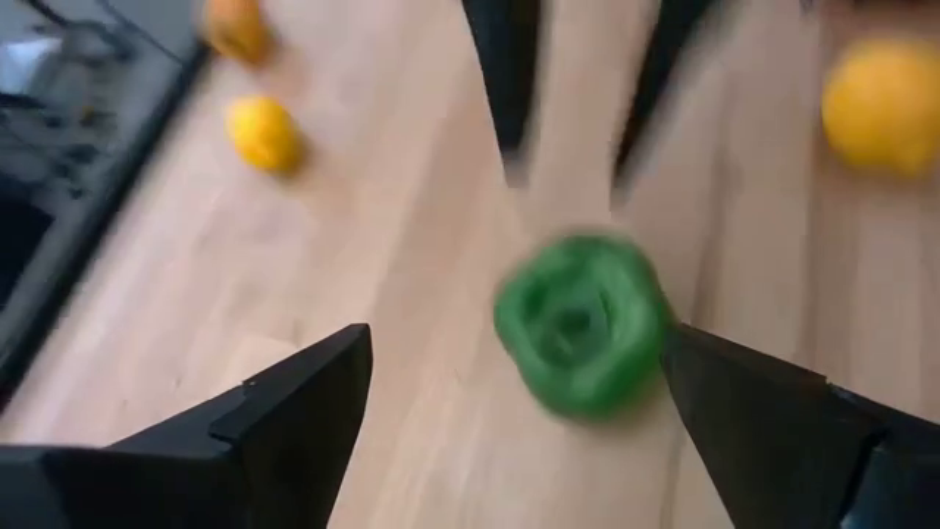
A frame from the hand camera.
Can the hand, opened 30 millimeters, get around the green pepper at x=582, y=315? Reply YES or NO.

NO

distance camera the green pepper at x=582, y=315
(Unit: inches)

7.5

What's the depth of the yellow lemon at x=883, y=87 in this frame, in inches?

8.6

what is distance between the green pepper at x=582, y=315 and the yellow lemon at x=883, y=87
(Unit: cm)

18.0

